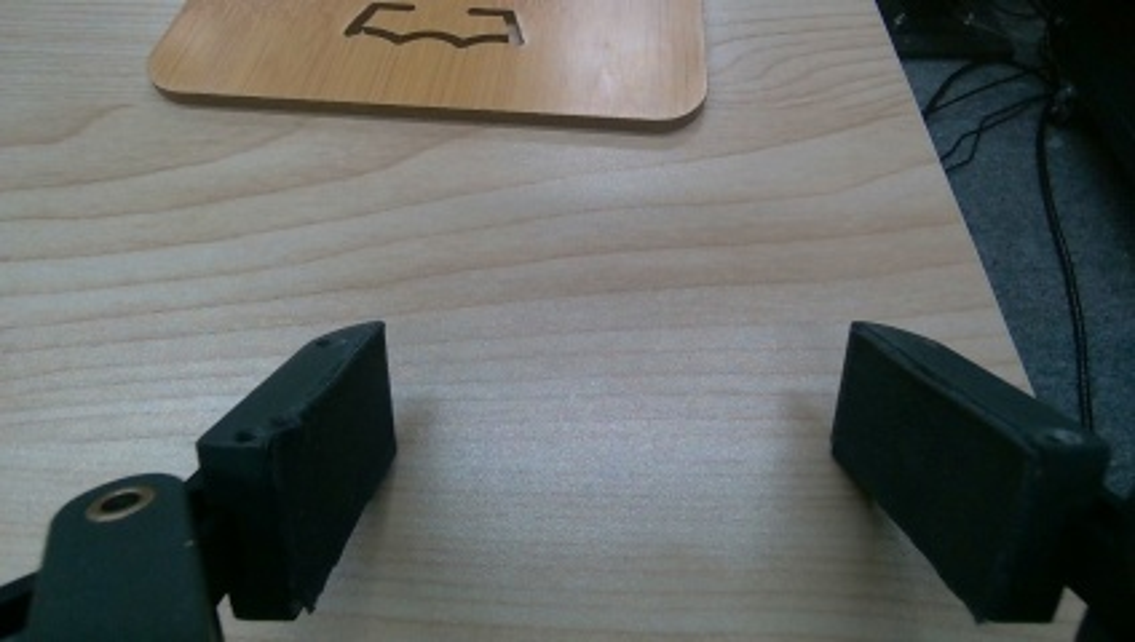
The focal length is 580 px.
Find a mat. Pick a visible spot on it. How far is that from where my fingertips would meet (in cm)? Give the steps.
Where the fingertips would meet: at (611, 365), depth ≈ 11.2 cm
Mat: at (443, 46), depth ≈ 14.9 cm
Ahead = object depth − fingertip depth = 14.9 − 11.2 = 3.7 cm
Right of the fingertips ≈ -4.0 cm
Down from the fingertips ≈ -7.9 cm
Distance = √(ahead² + right² + down²) = √(3.7² + (-4.0)² + (-7.9)²) = 9.6 cm
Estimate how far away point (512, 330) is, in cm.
11.4
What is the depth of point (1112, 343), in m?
0.84
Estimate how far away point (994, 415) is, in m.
0.06
